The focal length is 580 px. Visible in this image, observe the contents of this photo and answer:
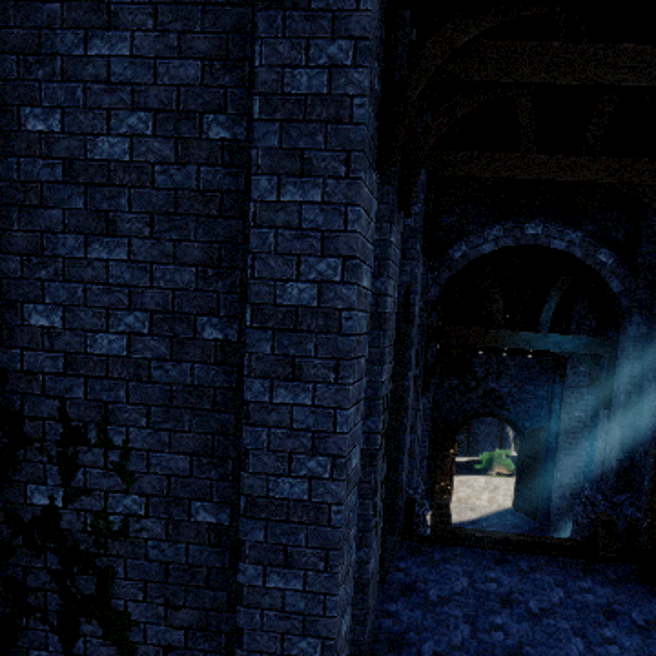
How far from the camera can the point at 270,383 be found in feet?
14.8

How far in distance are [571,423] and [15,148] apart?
55.9 ft

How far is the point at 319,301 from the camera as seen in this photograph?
4.41 metres

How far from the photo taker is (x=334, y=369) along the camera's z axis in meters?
4.39

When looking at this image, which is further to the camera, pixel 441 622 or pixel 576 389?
pixel 576 389

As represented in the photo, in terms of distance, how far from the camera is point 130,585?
5112mm

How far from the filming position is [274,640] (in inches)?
178

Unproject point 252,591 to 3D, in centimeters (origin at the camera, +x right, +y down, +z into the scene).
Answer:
(-60, 212, 455)

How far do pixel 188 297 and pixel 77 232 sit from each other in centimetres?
106

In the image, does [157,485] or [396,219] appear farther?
[396,219]

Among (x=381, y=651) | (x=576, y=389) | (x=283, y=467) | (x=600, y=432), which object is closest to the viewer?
(x=283, y=467)

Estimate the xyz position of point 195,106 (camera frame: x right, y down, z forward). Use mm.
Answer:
(-984, -1674, 4916)

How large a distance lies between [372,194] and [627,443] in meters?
9.94

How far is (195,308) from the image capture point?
494cm

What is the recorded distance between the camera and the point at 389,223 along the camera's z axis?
20.3 ft

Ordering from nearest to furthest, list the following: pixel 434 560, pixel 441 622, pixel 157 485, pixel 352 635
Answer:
pixel 157 485 → pixel 352 635 → pixel 441 622 → pixel 434 560

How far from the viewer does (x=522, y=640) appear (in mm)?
7012

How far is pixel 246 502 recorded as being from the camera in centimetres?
456

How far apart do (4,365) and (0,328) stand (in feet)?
1.01

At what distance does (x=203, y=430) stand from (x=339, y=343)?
57.5 inches

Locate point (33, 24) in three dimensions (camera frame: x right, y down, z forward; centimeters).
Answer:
(-225, -232, 521)

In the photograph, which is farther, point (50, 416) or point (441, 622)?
point (441, 622)

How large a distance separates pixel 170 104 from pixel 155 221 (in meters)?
0.89
